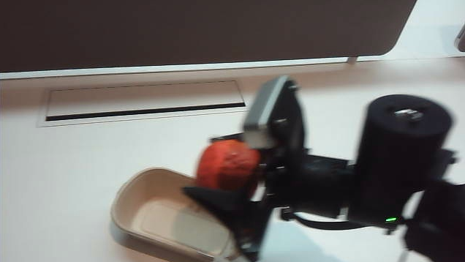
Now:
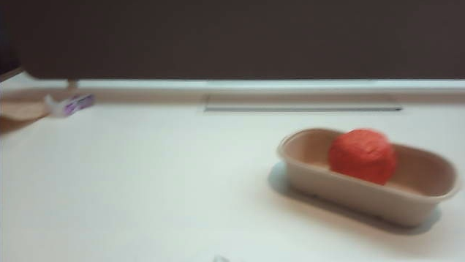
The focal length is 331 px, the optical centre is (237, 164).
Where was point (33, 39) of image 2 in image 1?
out of view
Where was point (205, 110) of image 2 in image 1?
[45, 118]
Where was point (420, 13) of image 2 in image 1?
[262, 7]
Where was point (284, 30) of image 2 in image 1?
[126, 21]
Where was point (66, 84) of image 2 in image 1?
out of view
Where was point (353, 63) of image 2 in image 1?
[204, 51]
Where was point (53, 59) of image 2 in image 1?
out of view
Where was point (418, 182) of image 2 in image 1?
hidden
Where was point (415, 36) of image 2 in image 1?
[259, 27]
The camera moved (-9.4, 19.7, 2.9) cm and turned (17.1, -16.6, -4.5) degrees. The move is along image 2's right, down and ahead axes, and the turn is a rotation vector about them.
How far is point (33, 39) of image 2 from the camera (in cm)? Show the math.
In image 1: out of view, so can't triangulate
Estimated depth: about 70.3 cm
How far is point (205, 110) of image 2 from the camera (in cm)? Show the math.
In image 1: (45, 118)
Lens distortion: small
Corrected for the turn = (45, 118) rotated by (-17.1, 16.6, 4.5) degrees = (158, 208)
Disparity in y = 208 - 110 = 98 px
Pixels from centre = 208 - 164 = 44 px
Depth = (focal length * move down - pixels from centre * move ahead) / disparity = (331 * 19.7 - 44 * 2.9) / 98 = (6520.7 - 127.6) / 98 = 6393.1 / 98 = 65.2 cm
